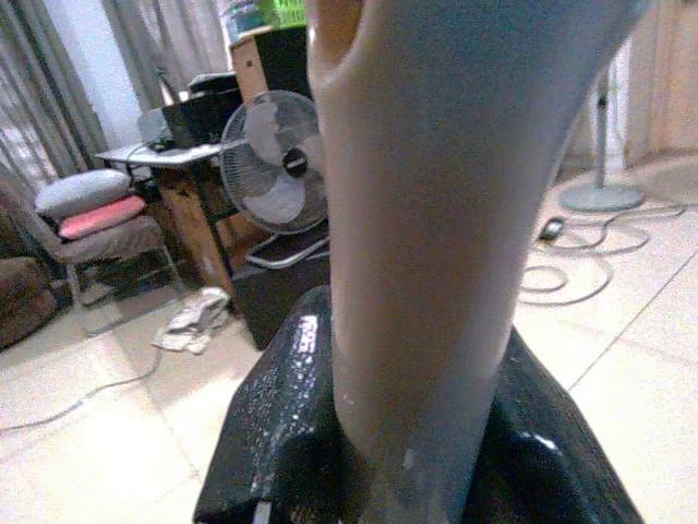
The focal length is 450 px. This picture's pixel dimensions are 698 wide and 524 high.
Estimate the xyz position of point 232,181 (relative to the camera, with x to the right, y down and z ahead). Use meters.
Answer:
(-0.339, -0.232, 1.264)

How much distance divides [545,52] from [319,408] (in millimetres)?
54

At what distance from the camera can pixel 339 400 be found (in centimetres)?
6.1

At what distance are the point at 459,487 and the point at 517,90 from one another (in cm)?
5.3

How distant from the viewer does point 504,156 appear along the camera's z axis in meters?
0.06

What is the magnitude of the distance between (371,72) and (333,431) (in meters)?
0.05

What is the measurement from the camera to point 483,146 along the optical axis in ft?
0.20

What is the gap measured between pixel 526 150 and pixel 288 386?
0.05 m

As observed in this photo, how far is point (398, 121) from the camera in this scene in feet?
0.20

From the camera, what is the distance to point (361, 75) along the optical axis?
0.195 ft

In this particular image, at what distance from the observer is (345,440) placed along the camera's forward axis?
0.197 feet

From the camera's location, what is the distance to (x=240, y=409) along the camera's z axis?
66 mm

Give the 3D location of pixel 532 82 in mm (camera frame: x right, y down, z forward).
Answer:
(24, -24, 58)

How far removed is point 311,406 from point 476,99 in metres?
0.04

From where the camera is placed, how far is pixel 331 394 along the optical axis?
6.1cm

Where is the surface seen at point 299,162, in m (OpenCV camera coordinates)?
(-0.159, -0.305, 1.343)

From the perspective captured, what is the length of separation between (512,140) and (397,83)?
0.02 metres

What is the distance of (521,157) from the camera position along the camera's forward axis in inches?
2.49
